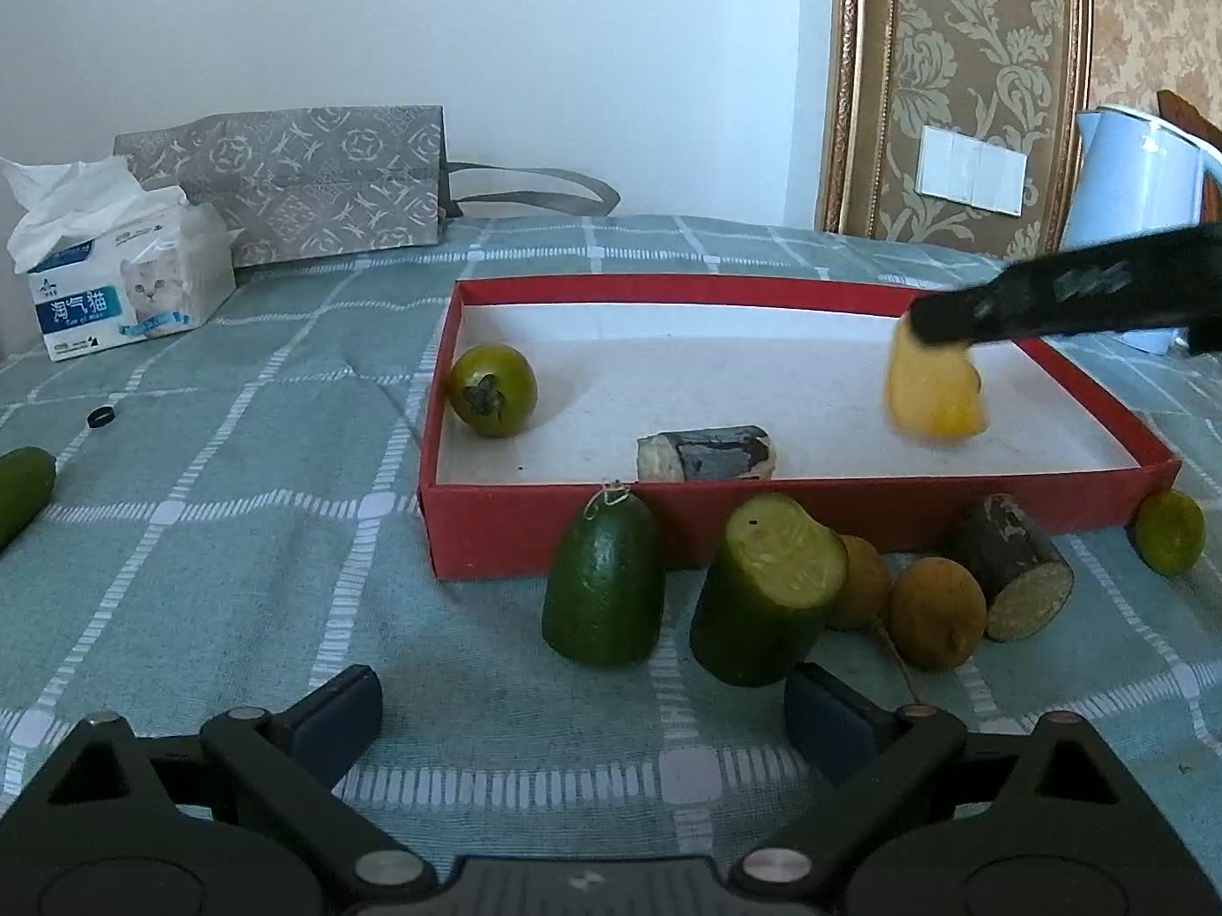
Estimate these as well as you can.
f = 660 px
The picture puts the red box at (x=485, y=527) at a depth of 181 mm.
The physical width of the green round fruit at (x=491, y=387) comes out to 36 mm.
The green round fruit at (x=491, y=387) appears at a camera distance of 237 mm.
